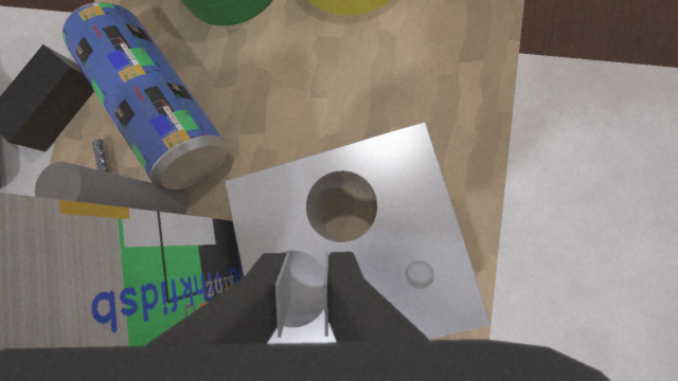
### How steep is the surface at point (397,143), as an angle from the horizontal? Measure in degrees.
Roughly 0 deg.

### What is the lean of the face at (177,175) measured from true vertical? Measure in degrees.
Roughly 0 deg.

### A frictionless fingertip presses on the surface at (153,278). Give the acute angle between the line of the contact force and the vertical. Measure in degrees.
Roughly 90 deg.

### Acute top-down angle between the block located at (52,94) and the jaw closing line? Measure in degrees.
Roughly 51 deg.

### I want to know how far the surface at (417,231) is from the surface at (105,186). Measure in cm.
Roughly 16.5 cm.

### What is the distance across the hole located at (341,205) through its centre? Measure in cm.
Roughly 3.9 cm.

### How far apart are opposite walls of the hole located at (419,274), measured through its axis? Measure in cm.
Roughly 1.4 cm.

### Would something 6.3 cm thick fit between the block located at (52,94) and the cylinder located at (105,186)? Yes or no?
Yes.

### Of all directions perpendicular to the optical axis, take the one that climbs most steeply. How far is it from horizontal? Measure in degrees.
Roughly 11 deg.

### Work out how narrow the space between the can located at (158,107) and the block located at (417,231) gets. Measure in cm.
Roughly 3.2 cm.

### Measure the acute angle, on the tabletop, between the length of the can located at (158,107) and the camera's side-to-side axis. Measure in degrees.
Roughly 53 deg.

